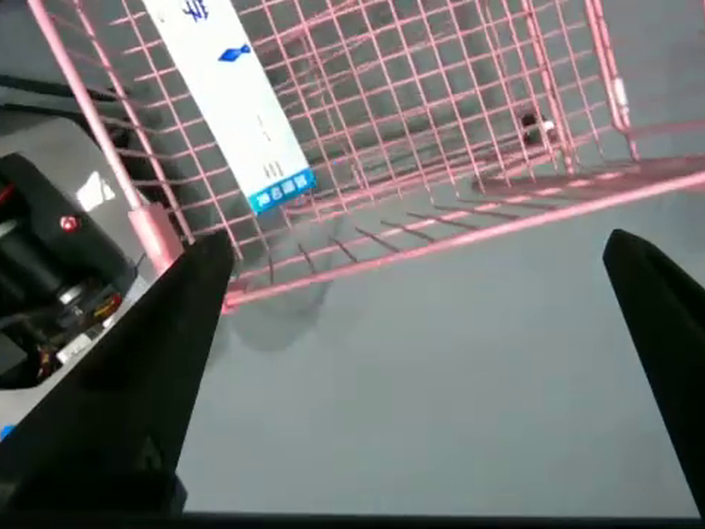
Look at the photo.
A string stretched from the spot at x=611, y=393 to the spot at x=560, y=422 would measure 142 mm.
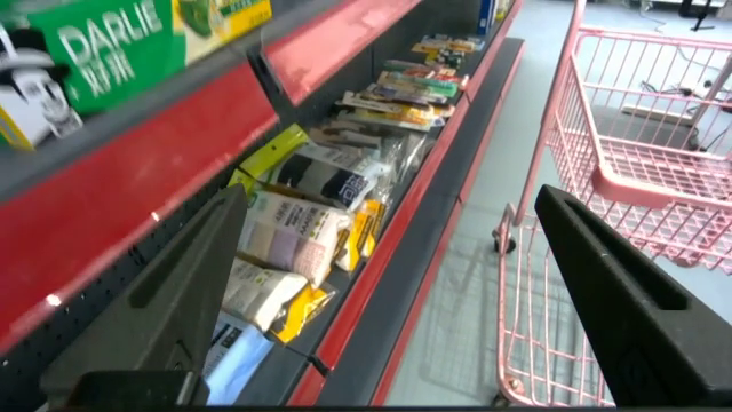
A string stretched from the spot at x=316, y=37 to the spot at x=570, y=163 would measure 515 mm.
